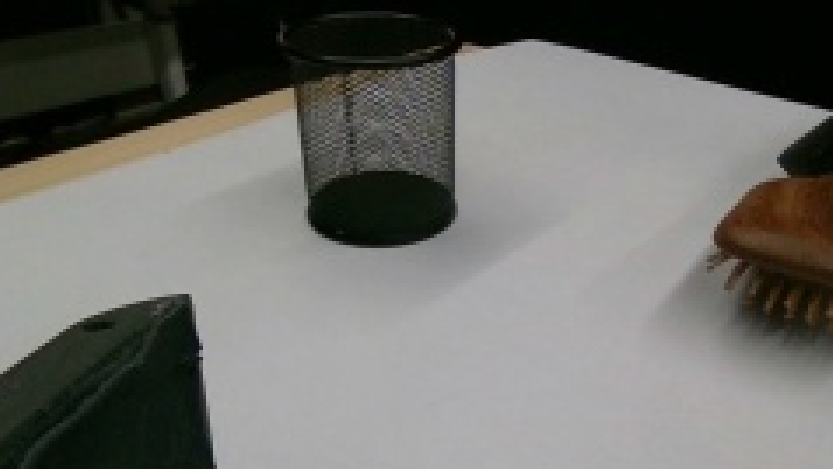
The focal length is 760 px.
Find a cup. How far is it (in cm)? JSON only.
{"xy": [376, 190], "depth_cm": 38.1}
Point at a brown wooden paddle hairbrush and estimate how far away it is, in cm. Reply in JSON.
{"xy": [813, 239], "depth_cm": 33.2}
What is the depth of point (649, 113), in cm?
58.9
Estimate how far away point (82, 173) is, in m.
0.488
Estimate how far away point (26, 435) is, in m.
0.062
